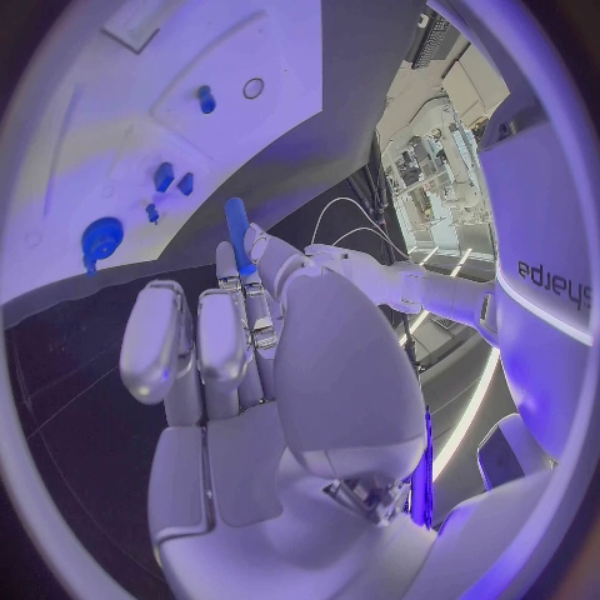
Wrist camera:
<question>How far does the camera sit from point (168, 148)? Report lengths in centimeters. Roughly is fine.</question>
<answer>12</answer>
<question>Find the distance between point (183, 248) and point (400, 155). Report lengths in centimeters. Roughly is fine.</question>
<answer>383</answer>
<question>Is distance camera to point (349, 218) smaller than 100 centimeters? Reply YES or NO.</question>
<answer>YES.</answer>
